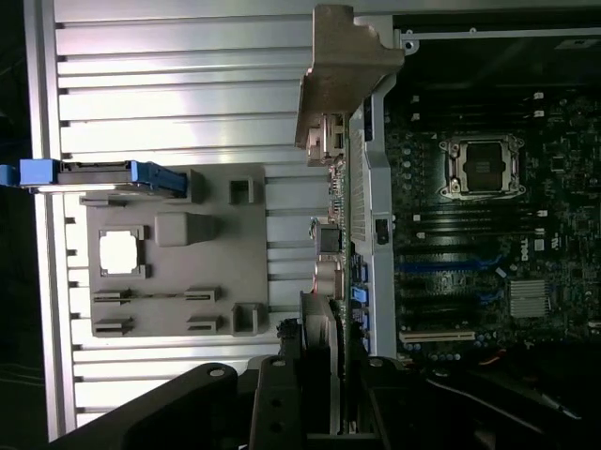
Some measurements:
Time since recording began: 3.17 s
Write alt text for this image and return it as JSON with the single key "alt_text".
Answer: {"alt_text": "Overhead view of a black gripper near an open computer case, with a grey parts holder on a ridged metal surface to the left"}
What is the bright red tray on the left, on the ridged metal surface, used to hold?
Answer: The tray is grey, not red; it holds a few parts.
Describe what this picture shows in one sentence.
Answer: A gripper at the bottom of the view is over an open Dell computer with its motherboard exposed, beside a grey fixture on a ridged metal surface that holds a few parts.
Tell me the distance between the motherboard at x=488, y=234 and the surface at x=344, y=78. I need it in cm. Round it. Digits only.
Answer: 39
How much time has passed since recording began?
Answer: 3.17 s
